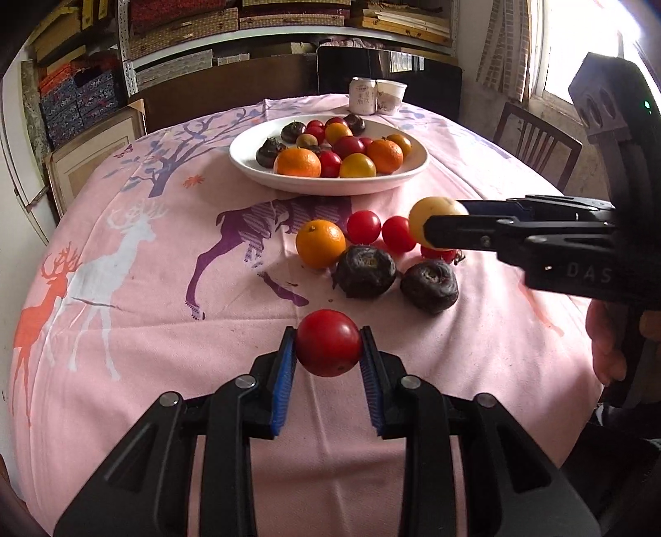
**Question:** With x increasing to the right across the image, is the x-coordinate of the dark fruit @ <428, 284> greater than that of the red tomato @ <326, 343>?
**Answer:** yes

**Question:** Using a depth slice that isolates whichever of the dark fruit @ <428, 284> and the red tomato @ <326, 343> is nearer, would the slice exclude the red tomato @ <326, 343>?
**Answer:** no

**Question:** Would the camera flash's light be weaker by the time it reached the paper cup @ <388, 92> than at the dark fruit @ <428, 284>?
**Answer:** yes

